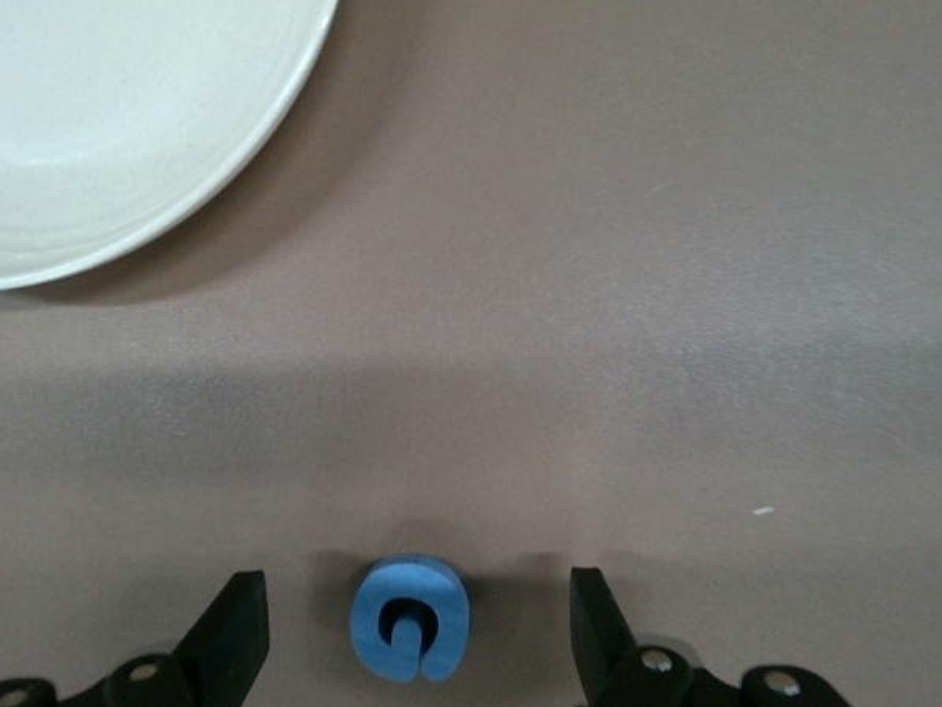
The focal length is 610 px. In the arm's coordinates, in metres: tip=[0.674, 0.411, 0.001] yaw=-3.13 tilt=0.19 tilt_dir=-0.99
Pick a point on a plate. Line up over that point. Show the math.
Plate: at (109, 103)
Where the gripper would land: (418, 587)
Offset right in the image ≈ -0.086 m
Offset up in the image ≈ 0.136 m
Image right, in the arm's axes = (cos(yaw), sin(yaw)) = (cos(-3.13), sin(-3.13)) = (-1.000, -0.012)
Image up, in the arm's axes = (-sin(yaw), cos(yaw)) = (0.012, -1.000)
Move = offset right × image right + offset up × image up = -0.086 × (-1.000, -0.012) + 0.136 × (0.012, -1.000) = (0.088, -0.135) m
Target = tip + move = (0.674, 0.411) + (0.088, -0.135) = (0.762, 0.276) m
Length of the move = √(0.088² + (-0.135)²) = 0.161 m
Lined up before moving (within 0.02 m)? 0.161 ≥ 0.02, so no
